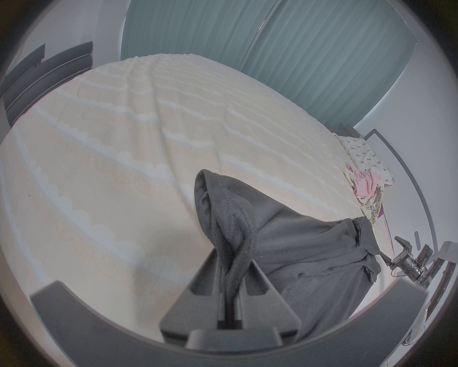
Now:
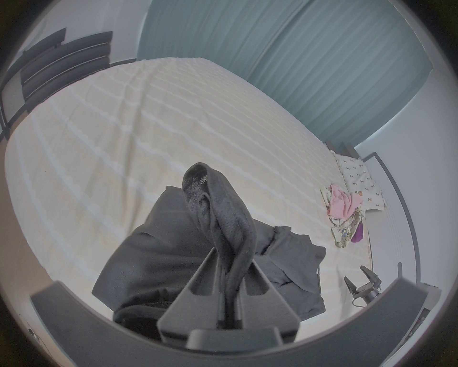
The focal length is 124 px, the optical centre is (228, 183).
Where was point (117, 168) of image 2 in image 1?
[145, 172]
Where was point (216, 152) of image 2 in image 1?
[259, 141]
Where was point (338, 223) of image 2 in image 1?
[364, 202]
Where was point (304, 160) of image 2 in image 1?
[322, 144]
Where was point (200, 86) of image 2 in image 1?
[207, 76]
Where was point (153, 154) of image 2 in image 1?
[193, 146]
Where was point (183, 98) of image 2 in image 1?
[198, 86]
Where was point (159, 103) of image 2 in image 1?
[174, 90]
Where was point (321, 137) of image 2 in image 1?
[320, 121]
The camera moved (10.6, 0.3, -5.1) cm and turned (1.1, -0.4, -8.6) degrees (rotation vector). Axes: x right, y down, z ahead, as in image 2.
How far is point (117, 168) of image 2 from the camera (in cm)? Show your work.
Same point in image 1: (145, 172)
Lens distortion: too large to triangulate
Estimated depth: about 16.8 cm
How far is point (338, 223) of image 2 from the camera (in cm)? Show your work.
Same point in image 1: (364, 202)
Lens distortion: too large to triangulate
Estimated depth: about 40.5 cm
